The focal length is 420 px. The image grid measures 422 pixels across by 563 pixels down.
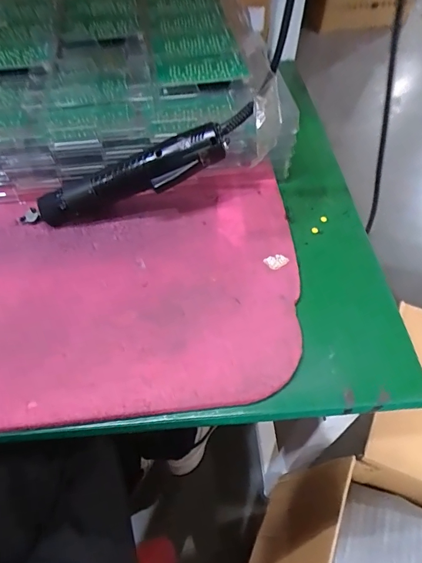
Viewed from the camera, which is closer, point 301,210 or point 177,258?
point 177,258

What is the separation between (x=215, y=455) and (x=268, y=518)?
1.038 feet

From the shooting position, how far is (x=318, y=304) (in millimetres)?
397

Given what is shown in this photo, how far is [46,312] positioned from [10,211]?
0.148 meters

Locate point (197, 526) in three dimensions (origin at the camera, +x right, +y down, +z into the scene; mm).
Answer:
(-30, 565, 956)

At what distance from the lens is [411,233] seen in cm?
147.9

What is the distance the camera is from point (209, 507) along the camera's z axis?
3.203 feet

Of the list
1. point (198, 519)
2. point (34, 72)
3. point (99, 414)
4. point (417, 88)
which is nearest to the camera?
point (99, 414)

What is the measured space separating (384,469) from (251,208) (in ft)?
1.296

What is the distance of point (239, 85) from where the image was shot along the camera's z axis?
48.3 cm

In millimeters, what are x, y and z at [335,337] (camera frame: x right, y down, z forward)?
(113, 51, 377)

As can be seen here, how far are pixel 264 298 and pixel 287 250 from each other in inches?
2.46

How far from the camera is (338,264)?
428mm

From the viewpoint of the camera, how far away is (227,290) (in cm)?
39.3

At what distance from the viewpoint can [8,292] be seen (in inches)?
15.25

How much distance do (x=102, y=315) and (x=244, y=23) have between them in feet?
1.742

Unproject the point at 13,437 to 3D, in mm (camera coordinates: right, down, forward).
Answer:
(-154, 122, 323)

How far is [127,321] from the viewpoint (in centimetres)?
36.6

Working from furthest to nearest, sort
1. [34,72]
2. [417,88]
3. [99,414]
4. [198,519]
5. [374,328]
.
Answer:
[417,88], [198,519], [34,72], [374,328], [99,414]

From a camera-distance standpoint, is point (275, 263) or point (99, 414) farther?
point (275, 263)

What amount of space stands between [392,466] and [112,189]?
49.6 centimetres

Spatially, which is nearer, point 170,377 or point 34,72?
point 170,377

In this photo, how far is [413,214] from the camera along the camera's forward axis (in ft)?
4.907
